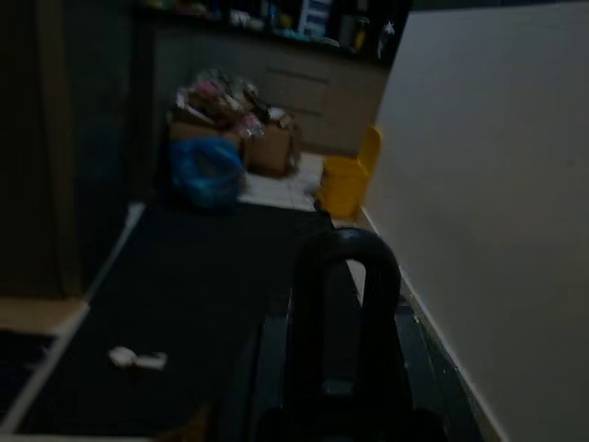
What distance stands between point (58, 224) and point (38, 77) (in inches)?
13.76

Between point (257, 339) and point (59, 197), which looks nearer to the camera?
point (257, 339)

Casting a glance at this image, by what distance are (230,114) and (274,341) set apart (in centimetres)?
177.4

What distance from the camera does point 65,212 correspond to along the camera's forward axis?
3.004 feet

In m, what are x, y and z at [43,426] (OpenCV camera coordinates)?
(-0.523, 0.433, 0.761)

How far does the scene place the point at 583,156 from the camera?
0.727 m

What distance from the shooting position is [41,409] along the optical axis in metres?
0.787

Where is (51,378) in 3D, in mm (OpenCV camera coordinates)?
(-565, 369, 846)

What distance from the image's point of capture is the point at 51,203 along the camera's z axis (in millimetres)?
897

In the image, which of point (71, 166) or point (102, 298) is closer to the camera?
point (71, 166)

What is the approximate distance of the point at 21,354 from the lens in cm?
88.2

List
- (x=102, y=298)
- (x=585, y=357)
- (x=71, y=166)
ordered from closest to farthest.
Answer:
1. (x=585, y=357)
2. (x=71, y=166)
3. (x=102, y=298)

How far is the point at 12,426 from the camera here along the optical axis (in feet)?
2.465

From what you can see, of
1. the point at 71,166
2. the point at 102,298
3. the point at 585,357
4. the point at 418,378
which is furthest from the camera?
the point at 102,298

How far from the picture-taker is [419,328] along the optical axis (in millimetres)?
83

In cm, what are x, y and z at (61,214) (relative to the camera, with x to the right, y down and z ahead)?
(-58.3, -1.1, 91.3)

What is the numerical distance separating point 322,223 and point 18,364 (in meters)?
1.254

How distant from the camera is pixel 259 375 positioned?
72mm

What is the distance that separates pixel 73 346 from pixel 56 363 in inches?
2.10

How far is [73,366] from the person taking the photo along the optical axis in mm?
881

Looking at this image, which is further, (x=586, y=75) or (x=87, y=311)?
(x=87, y=311)

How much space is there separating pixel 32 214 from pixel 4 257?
0.534 feet

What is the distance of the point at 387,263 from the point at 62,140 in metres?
0.958
